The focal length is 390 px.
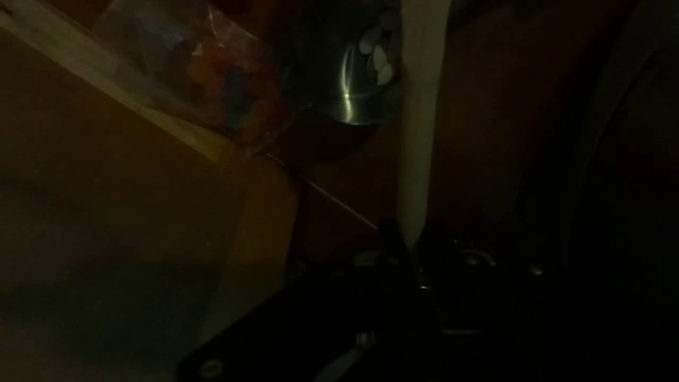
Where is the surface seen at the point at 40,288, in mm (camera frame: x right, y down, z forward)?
(-127, 40, 164)

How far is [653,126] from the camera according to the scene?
218 mm

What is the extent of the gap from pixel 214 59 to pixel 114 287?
0.150 metres

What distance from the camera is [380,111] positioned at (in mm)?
255

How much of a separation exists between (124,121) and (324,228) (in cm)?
18.9

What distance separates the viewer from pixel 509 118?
28.8 cm

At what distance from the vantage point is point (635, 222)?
0.241 m

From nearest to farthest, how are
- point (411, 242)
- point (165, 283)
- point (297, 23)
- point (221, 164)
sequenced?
point (411, 242) < point (165, 283) < point (297, 23) < point (221, 164)

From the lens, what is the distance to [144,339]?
0.590 ft

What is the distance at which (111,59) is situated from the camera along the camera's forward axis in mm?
254

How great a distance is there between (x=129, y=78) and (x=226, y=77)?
0.060 metres

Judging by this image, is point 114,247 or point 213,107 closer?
point 114,247

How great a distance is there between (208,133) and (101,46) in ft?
0.277

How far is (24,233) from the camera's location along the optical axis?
0.556 ft

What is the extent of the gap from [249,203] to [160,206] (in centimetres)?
6.3

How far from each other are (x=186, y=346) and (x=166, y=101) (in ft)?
0.525

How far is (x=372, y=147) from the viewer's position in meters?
0.308

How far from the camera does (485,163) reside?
0.313m

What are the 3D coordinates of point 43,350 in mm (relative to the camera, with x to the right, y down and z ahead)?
(-118, 62, 155)

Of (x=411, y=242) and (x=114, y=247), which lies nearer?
(x=411, y=242)

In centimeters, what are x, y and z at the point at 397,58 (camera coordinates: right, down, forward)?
(3.4, -8.5, 24.5)

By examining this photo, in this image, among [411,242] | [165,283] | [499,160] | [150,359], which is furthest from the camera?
[499,160]

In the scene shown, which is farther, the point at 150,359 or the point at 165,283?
the point at 165,283
